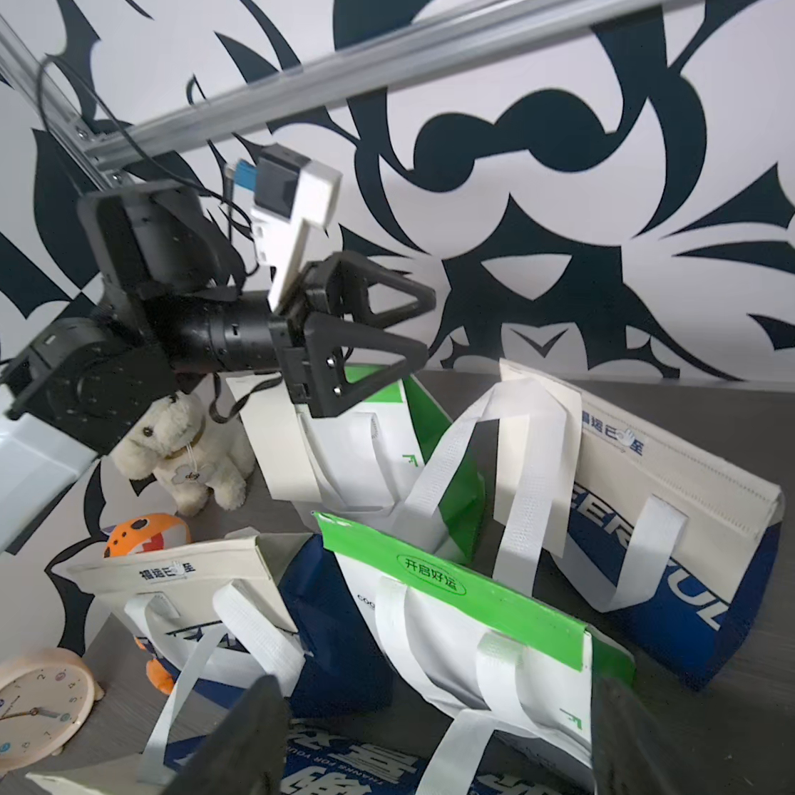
Is the gap between the fingertips and the cream-white takeout receipt at column 532, row 451 smaller than 20 inches? Return a boolean. true
